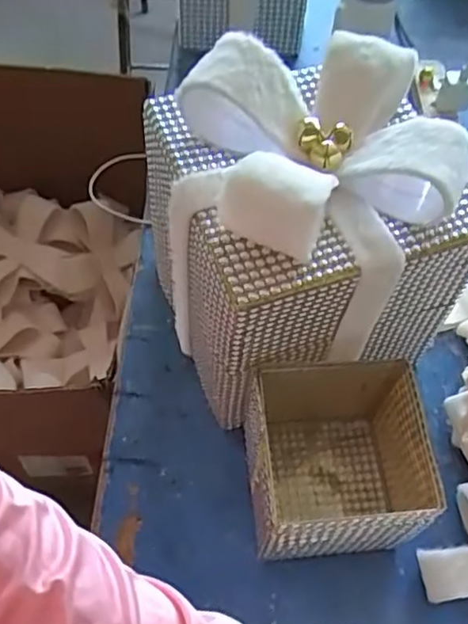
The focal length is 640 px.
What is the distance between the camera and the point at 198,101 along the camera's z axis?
1.989 feet

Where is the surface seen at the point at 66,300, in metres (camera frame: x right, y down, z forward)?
(-0.411, -0.028, 1.582)

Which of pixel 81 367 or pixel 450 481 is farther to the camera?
pixel 81 367

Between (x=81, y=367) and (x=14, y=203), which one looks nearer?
(x=81, y=367)

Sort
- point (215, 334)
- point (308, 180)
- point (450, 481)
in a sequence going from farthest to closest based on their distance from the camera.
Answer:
point (450, 481) > point (215, 334) > point (308, 180)

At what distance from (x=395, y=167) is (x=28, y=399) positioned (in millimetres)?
644

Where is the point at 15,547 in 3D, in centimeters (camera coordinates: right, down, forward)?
(-11.5, 12.4, 33.2)

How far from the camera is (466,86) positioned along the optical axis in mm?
1148

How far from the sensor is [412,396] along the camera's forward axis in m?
0.639

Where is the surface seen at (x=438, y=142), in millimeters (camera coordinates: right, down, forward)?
(182, -150, 571)

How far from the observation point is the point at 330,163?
23.98 inches

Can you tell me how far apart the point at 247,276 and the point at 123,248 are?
1.065m

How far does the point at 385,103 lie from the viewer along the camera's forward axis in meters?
0.668

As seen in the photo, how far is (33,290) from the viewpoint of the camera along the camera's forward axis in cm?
157.6

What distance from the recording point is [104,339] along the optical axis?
1.491 metres

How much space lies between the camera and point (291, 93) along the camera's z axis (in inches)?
25.02

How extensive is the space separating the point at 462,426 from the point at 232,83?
0.462 metres

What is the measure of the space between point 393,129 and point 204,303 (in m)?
0.244

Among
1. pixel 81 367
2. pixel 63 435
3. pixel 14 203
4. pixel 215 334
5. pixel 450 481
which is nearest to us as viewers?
pixel 215 334

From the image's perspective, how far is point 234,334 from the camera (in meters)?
0.570

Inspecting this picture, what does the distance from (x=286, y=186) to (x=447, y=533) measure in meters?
0.446

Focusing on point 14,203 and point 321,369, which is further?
point 14,203

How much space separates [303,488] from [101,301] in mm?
954
